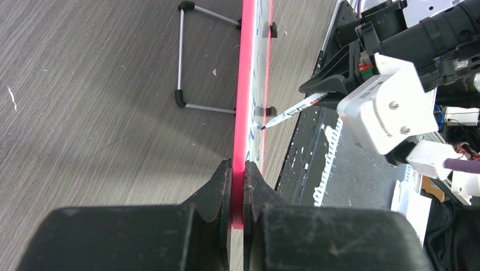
Prompt: Along the approach direction, how far must the gripper still advance to reach the marker @ 315,97 in cm? Reply in plain English.
Response: Looks like 13.4 cm.

Prompt: how much to nudge the hand left or right for the marker @ 315,97
[cm] Reply in plain English.
Response: Something like 9.0 cm to the right.

